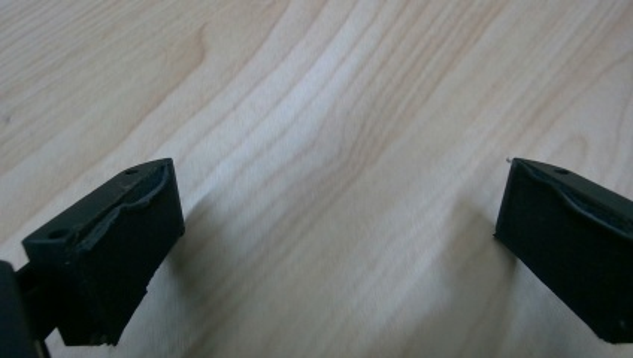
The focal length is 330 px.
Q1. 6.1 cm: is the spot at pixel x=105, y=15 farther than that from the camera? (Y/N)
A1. Y

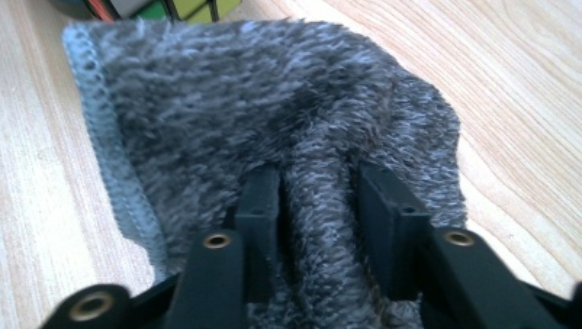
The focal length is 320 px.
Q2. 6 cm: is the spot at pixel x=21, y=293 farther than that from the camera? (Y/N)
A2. Y

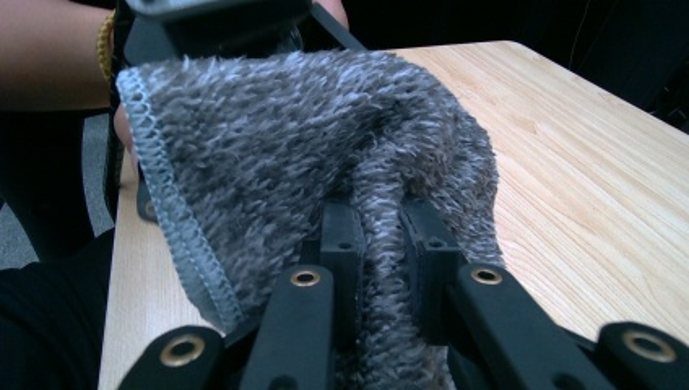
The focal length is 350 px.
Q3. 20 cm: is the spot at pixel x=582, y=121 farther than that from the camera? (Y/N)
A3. Y

